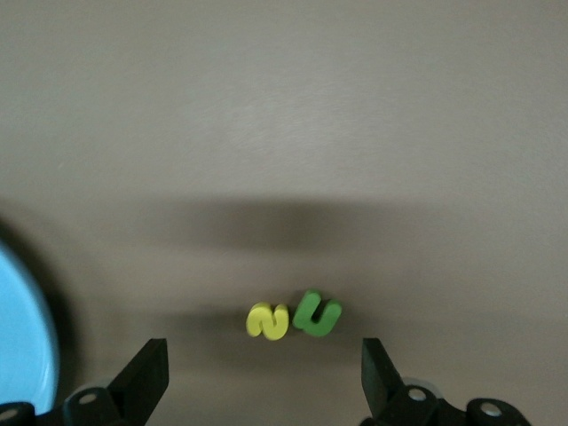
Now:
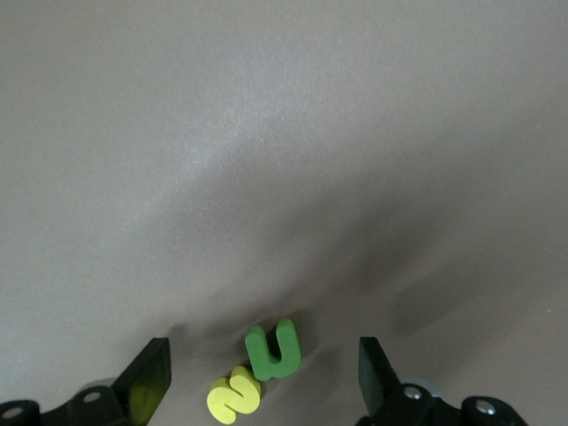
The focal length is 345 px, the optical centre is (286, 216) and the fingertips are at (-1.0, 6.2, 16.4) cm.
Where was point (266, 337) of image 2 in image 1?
[320, 302]
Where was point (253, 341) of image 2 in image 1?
[310, 298]
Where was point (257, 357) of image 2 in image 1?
[306, 310]
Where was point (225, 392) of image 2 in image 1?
[266, 315]
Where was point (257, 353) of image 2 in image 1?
[308, 308]
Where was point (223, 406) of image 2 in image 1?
[257, 322]
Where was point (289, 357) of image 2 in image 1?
[325, 325]
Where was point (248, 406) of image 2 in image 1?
[274, 334]
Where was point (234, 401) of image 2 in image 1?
[267, 324]
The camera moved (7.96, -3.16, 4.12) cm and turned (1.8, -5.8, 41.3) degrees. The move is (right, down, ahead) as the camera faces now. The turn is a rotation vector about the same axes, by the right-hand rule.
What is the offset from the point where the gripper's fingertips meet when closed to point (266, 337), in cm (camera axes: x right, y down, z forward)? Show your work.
In image 1: (320, 302)
Lens distortion: small
With the camera's turn undone = (320, 302) rotated by (-1.8, 5.8, -41.3) degrees = (407, 257)
Shift in x = 407 - 266 = 141 px
Pixels from centre = 407 - 286 = 121 px
Depth = (focal length · move right - pixels from centre · move ahead) / shift = (345 · 7.96 - 121 · 4.12) / 141 = (2746.2 - 498.52) / 141 = 2247.68 / 141 = 15.9 cm
Right of the camera = (x - centre x) · depth / focal length = (266 - 286) · 15.9 / 345 = -0.9 cm
Down from the camera = (y - centre y) · depth / focal length = (337 - 216) · 15.9 / 345 = 5.6 cm
From the fingertips = (right, down, depth) - fingertips = (-0.9, 5.6, 15.9) - (-1.0, 6.2, 16.4) = (0.1, -0.6, -0.5) cm
Between the fingers? yes
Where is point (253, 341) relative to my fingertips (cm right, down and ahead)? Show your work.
In image 1: (310, 298)
Lens distortion: small
With the camera's turn undone = (310, 298) rotated by (-1.8, 5.8, -41.3) degrees = (396, 261)
Shift in x = 396 - 253 = 143 px
Pixels from centre = 396 - 286 = 110 px
Depth = (focal length · move right - pixels from centre · move ahead) / shift = (345 · 7.96 - 110 · 4.12) / 143 = (2746.2 - 453.2) / 143 = 2293 / 143 = 16.0 cm
Right of the camera = (x - centre x) · depth / focal length = (253 - 286) · 16.0 / 345 = -1.5 cm
Down from the camera = (y - centre y) · depth / focal length = (341 - 216) · 16.0 / 345 = 5.8 cm
From the fingertips = (right, down, depth) - fingertips = (-1.5, 5.8, 16.0) - (-1.0, 6.2, 16.4) = (-0.5, -0.4, -0.4) cm
Between the fingers? yes
